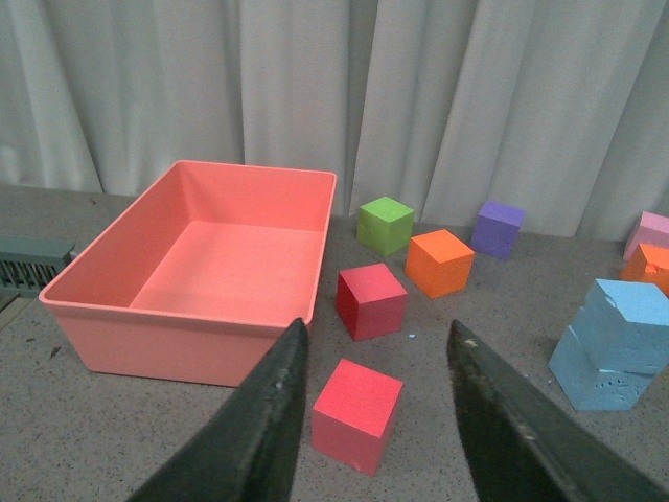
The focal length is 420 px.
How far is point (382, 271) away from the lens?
502 millimetres

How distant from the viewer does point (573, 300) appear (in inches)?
22.64

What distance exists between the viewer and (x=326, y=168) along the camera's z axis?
702 millimetres

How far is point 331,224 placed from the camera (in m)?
0.724

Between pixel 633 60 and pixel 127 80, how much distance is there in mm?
753

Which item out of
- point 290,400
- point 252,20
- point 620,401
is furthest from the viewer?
point 252,20

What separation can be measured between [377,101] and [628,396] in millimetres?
485

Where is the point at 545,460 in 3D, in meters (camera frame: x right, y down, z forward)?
(0.032, 0.031, 0.063)

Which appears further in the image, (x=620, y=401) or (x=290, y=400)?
(x=620, y=401)

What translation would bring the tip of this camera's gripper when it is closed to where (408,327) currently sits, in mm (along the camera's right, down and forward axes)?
(81, 68, 409)

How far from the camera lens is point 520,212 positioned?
0.649m

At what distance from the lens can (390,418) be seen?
35.1 cm

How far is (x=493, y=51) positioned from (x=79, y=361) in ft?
2.105

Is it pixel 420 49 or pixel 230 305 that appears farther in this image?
pixel 420 49

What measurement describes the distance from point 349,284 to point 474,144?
13.08 inches

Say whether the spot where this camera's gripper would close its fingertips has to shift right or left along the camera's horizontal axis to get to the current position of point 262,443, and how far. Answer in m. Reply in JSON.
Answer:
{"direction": "left", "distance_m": 0.022}

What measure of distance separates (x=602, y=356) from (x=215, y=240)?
1.706 feet

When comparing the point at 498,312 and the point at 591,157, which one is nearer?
the point at 498,312

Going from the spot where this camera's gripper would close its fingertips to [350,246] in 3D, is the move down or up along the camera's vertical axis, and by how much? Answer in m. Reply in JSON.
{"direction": "up", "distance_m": 0.036}

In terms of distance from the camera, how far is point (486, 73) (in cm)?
58.3

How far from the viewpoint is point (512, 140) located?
0.653m

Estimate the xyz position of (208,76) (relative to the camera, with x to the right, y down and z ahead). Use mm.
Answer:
(-193, -278, 640)

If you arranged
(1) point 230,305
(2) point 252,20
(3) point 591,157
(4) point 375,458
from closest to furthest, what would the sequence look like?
1. (4) point 375,458
2. (1) point 230,305
3. (2) point 252,20
4. (3) point 591,157

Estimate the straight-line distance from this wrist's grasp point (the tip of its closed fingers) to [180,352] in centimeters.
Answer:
33.8

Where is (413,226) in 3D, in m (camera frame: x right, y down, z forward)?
(0.138, -0.053, 0.722)

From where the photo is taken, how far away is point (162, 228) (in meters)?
0.589

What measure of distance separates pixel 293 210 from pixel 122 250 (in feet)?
0.861
